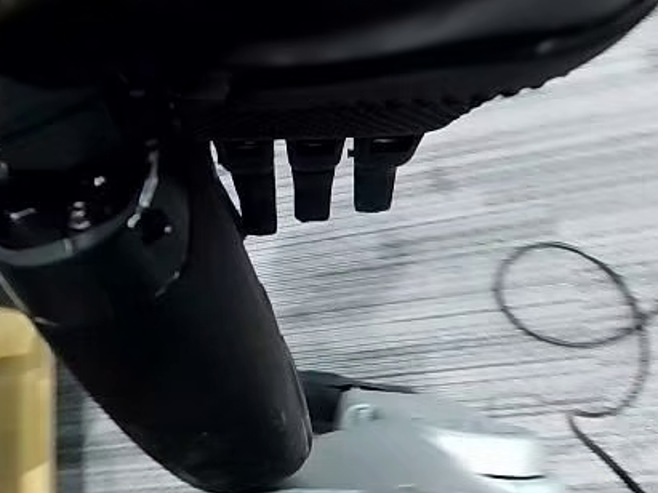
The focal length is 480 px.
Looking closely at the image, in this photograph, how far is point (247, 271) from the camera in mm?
88

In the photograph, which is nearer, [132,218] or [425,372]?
[132,218]

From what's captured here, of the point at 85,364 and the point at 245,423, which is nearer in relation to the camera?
the point at 85,364

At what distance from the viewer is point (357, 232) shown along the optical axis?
1.939ft

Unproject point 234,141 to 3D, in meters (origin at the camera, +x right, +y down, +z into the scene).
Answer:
(-0.016, -0.018, 0.081)

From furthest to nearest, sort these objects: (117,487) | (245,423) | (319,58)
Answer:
(117,487)
(245,423)
(319,58)

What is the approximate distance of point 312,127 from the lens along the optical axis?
0.072m

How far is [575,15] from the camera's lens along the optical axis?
2.10 inches

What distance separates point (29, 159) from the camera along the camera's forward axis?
0.059m

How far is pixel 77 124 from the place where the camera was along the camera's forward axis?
0.057 metres

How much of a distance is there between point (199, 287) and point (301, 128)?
1.13 inches

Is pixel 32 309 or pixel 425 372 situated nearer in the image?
pixel 32 309

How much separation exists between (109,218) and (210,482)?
0.278 ft

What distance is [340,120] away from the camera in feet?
0.230

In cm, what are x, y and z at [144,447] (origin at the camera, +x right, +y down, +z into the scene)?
(-4.0, 4.4, 10.0)

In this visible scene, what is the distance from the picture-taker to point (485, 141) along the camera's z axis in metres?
0.606

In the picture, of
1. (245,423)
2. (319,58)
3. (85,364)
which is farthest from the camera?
(245,423)

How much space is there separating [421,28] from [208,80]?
2.2cm

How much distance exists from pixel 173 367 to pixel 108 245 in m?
0.029

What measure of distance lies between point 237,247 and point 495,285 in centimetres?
51.7

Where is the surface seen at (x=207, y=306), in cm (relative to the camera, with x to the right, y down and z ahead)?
(-2.0, 1.0, 7.7)

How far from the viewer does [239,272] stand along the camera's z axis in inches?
3.30

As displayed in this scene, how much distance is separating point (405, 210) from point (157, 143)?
0.544m
